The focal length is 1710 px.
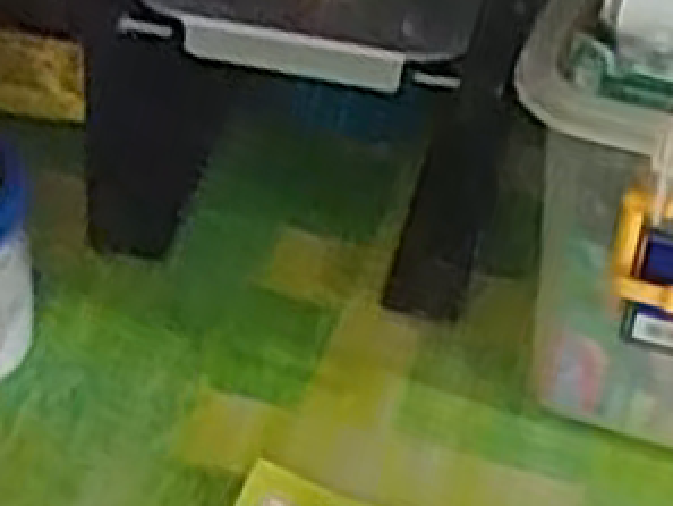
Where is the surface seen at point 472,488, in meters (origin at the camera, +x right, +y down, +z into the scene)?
(0.064, 0.112, 0.816)

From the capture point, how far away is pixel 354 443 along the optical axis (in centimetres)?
84.3

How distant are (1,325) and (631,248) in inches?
12.59

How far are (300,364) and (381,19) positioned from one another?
181mm

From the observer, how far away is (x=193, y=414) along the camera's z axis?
854mm

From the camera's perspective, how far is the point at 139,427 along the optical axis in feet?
2.786

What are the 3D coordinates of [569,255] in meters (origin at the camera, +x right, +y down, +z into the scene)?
(0.107, 0.001, 0.797)

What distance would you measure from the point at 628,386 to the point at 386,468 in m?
0.123

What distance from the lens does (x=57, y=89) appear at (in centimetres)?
101.2

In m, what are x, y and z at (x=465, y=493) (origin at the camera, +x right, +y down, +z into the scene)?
(0.061, 0.114, 0.815)

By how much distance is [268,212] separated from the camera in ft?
3.187

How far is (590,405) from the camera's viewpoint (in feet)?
2.783

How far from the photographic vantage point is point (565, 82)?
730mm

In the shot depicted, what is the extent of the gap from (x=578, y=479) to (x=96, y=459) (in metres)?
0.232

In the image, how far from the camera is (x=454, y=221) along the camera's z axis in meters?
0.880

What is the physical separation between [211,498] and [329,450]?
6.3cm

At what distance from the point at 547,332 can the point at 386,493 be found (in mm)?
110

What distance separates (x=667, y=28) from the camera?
0.735 metres
